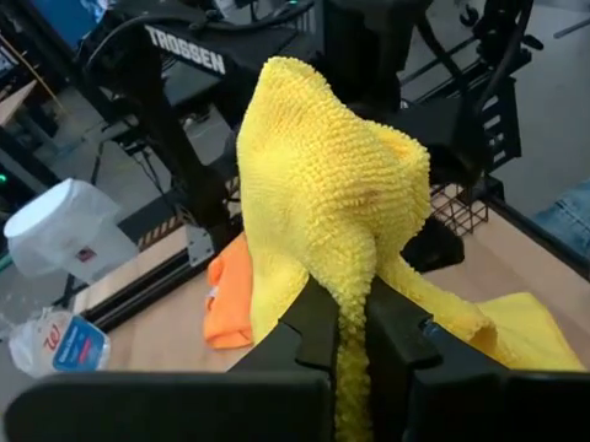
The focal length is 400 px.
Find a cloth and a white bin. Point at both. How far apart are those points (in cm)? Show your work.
Cloth: pixel (229, 275), depth ≈ 62.2 cm
White bin: pixel (63, 233), depth ≈ 230.6 cm
Difference in the image plane ≈ 131.4 cm
Depth difference = 230.6 - 62.2 = 168.4 cm
Distance = sqrt(difference in the image plane^2 + depth difference^2) = sqrt(131.4^2 + 168.4^2) = 213.6 cm
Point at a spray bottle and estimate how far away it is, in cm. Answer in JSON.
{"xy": [57, 344], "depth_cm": 62.6}
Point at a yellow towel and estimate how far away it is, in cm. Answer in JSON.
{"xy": [333, 170], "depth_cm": 9.3}
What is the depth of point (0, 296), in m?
0.585
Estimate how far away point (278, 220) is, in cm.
10.6
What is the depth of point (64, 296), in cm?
292.0
